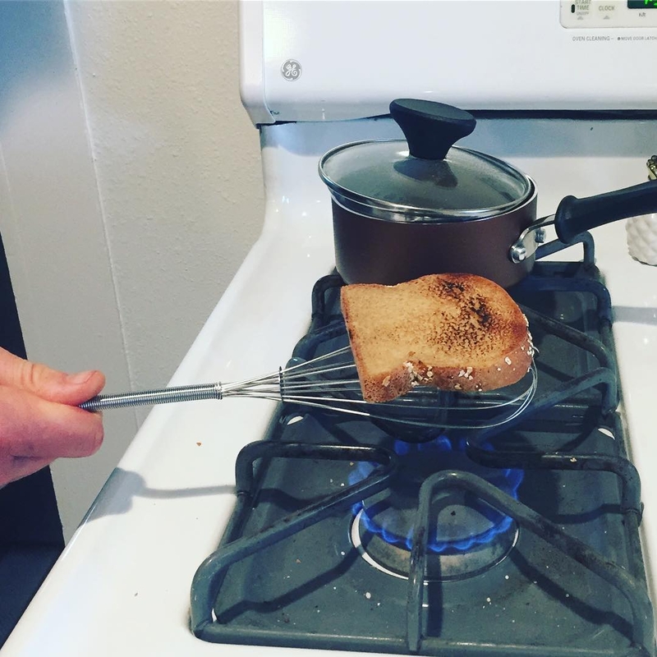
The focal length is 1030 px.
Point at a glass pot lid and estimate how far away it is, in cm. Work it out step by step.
Pixel: (423, 171)
Edges: (319, 164), (530, 179)
Span in the image = sqrt((530 - 319)**2 + (179 - 164)**2) = 212 px
Physical span ~ 14.7 cm
Depth = focal length * physical span / span in the image = 1030 * 14.7 / 212 = 71.4 cm
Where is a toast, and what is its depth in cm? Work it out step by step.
Pixel: (434, 334)
Edges: (347, 331), (530, 339)
Span in the image = sqrt((530 - 347)**2 + (339 - 331)**2) = 183 px
Physical span ~ 11.0 cm
Depth = focal length * physical span / span in the image = 1030 * 11.0 / 183 = 61.9 cm
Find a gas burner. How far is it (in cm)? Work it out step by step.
Pixel: (452, 514)
Edges: (355, 514), (506, 516)
Span in the image = sqrt((506 - 355)**2 + (516 - 514)**2) = 151 px
Physical span ~ 8.6 cm
Depth = focal length * physical span / span in the image = 1030 * 8.6 / 151 = 58.7 cm
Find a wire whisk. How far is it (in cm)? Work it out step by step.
Pixel: (346, 395)
Edges: (86, 402), (530, 402)
Span in the image = 530 - 86 = 444 px
Physical span ~ 27.5 cm
Depth = focal length * physical span / span in the image = 1030 * 27.5 / 444 = 63.8 cm
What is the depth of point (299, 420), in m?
0.672
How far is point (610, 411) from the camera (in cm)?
65.1
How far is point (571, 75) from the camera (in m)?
0.788
